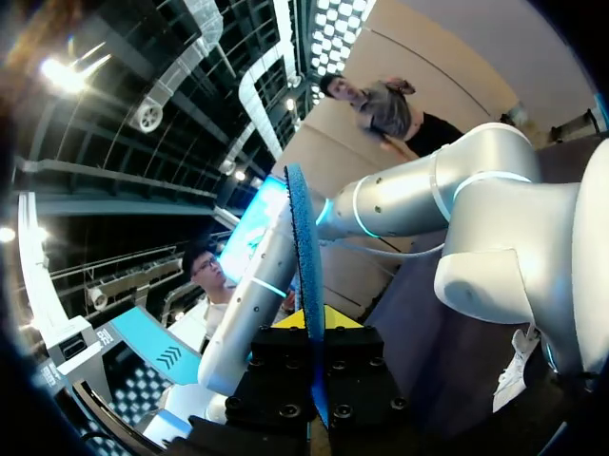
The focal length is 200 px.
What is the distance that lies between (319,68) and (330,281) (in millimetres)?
6086

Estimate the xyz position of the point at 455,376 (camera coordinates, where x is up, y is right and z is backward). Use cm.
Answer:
(-36.5, 34.8, -31.9)

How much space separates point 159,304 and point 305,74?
29.439 feet

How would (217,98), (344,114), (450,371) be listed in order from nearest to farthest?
(450,371)
(344,114)
(217,98)

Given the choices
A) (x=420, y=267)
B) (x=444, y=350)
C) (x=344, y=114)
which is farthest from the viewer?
(x=344, y=114)

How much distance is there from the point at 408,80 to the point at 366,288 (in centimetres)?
243.3

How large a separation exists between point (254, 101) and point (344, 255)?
484.5 centimetres

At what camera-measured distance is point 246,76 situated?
3455 mm

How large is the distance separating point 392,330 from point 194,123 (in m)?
5.906

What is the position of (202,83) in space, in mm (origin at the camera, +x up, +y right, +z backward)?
(3476, -2679, -3050)

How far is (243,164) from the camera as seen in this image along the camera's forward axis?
632.1 centimetres

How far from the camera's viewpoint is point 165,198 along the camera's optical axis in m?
4.550

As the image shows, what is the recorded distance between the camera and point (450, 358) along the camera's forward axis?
1.229 feet

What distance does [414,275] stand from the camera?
781 mm

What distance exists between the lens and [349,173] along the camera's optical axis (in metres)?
2.014

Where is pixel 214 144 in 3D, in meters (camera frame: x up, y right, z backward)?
(2.824, -3.301, -5.324)

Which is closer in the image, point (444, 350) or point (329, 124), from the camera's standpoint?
point (444, 350)

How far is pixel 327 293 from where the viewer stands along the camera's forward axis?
2251 millimetres

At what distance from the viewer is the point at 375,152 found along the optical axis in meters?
1.977

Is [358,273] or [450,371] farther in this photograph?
[358,273]

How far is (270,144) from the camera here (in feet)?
20.691

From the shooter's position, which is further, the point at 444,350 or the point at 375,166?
the point at 375,166

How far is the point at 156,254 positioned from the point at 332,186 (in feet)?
19.971
